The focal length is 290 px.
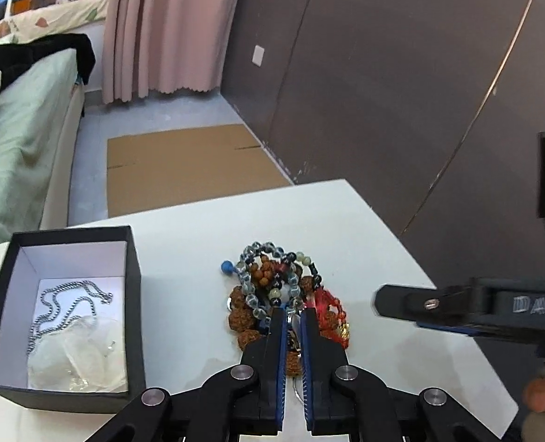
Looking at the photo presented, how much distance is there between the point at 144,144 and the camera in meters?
1.134

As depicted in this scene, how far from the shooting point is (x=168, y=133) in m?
1.227

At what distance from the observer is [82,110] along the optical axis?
122.7 cm

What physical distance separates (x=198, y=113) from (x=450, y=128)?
1254mm

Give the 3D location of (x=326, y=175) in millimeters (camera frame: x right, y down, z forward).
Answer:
(180, -154, 941)

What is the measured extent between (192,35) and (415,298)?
5.272 feet

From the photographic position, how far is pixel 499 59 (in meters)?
0.374

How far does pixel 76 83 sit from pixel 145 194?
634 mm

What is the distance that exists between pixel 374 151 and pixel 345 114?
0.161m

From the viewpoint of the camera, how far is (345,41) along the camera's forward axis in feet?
2.426

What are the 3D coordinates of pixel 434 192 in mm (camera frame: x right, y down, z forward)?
(378, -73, 597)

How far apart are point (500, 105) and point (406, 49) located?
28.5 cm

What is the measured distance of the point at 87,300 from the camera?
0.189m

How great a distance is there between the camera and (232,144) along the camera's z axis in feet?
4.085

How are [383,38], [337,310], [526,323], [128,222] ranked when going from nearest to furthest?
[526,323]
[337,310]
[128,222]
[383,38]

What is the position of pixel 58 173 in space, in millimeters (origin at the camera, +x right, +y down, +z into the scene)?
(-561, -136, 593)

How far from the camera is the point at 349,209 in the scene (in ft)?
1.101

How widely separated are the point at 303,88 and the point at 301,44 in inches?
7.15

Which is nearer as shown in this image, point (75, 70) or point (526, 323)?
point (526, 323)

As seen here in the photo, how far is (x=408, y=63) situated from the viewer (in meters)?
0.575

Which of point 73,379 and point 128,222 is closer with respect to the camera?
point 73,379

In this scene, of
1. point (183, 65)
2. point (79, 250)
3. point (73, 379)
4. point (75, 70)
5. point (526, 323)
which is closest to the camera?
point (526, 323)

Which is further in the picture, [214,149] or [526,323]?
[214,149]
